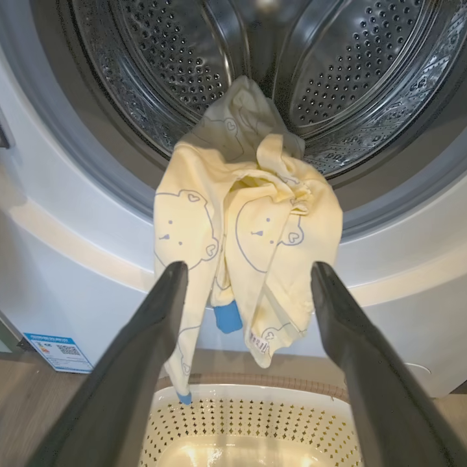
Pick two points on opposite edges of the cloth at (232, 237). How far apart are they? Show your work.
Physical size ≈ 15.4 cm
Edges: (155, 245), (341, 226)
Size in pixels = √((341 − 155)² + (245 − 226)²) = 187 px
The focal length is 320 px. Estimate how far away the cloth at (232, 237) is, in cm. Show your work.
Depth = focal length × physical size / size in pixels = 320 × 15.4 / 187 = 26.4 cm
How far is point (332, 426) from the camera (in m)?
0.386
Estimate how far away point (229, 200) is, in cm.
27.4
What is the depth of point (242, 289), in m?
0.269
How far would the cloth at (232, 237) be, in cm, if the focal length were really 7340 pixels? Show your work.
Depth = focal length × physical size / size in pixels = 7340 × 15.4 / 187 = 604.5 cm
